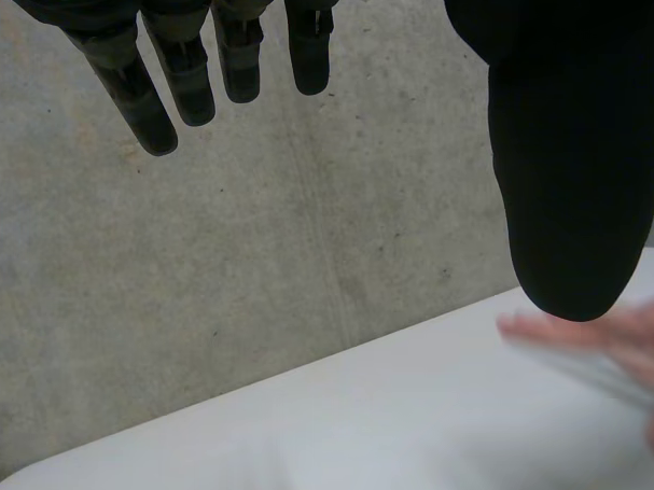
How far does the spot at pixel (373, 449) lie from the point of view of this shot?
around 46.1 centimeters
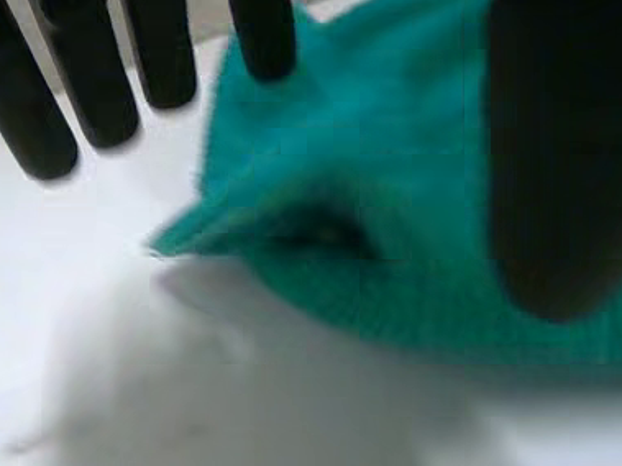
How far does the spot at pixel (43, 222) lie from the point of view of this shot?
around 35.5 centimeters
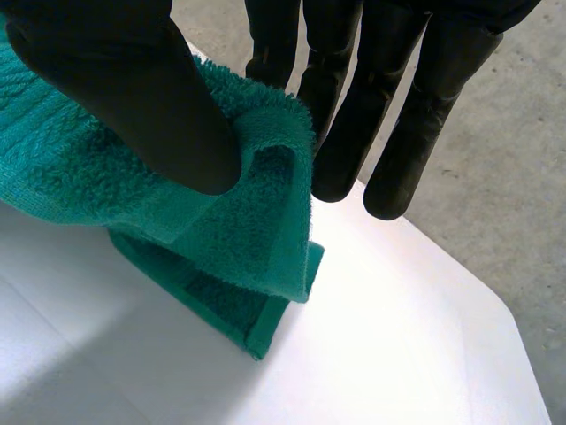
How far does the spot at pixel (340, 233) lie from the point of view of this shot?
around 42.6 centimeters
